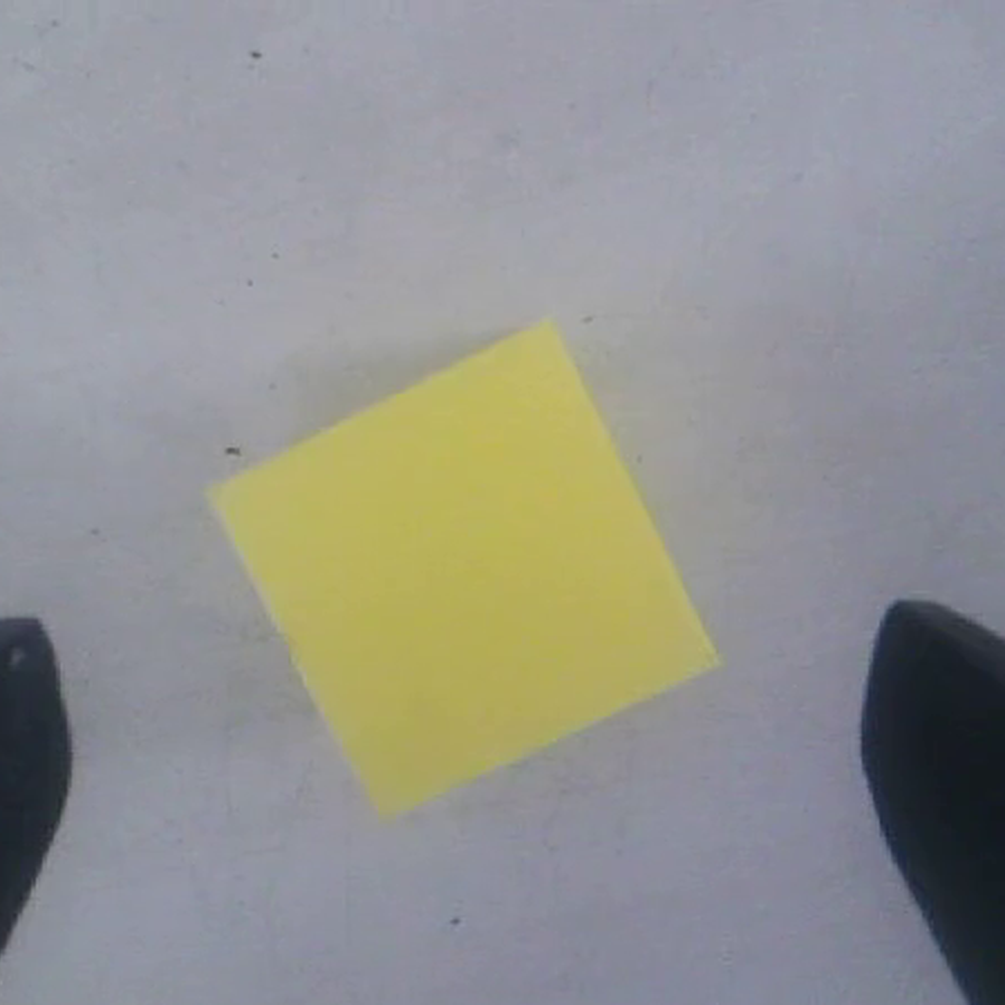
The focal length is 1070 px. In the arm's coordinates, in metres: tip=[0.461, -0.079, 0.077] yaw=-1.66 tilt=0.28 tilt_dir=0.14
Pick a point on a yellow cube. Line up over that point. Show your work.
Yellow cube: pixel (464, 562)
Spot straight below the gripper: (462, 646)
Error right in the picture ≈ 0.000 m
Error up in the picture ≈ 0.013 m
Picture right, in the arm's axes = (cos(yaw), sin(yaw)) = (cos(-1.66), sin(-1.66)) = (-0.089, -0.996)
Picture up, in the arm's axes = (-sin(yaw), cos(yaw)) = (0.996, -0.089)
Move = error right × picture right + error up × picture up = 0.000 × (-0.089, -0.996) + 0.013 × (0.996, -0.089) = (0.013, -0.001) m
Target = tip + move = (0.461, -0.079) + (0.013, -0.001) = (0.474, -0.080) m
Distance to move = √(0.013² + (-0.001)²) = 0.013 m
Lined up already (within 0.02 m)? 0.013 < 0.02, so yes
